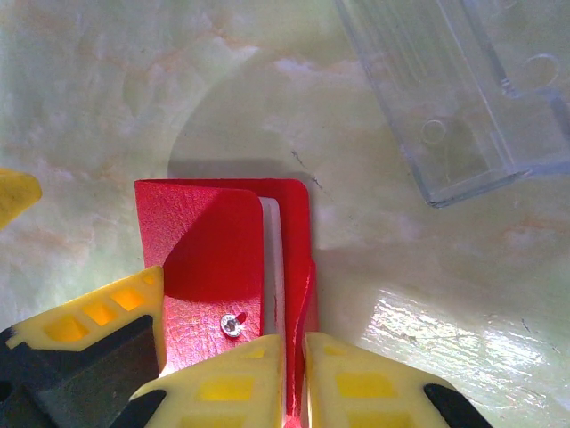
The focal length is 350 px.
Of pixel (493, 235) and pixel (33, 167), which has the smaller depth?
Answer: pixel (493, 235)
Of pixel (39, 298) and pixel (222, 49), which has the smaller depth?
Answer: pixel (222, 49)
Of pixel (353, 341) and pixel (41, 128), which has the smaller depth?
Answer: pixel (353, 341)
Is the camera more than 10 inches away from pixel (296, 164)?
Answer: no
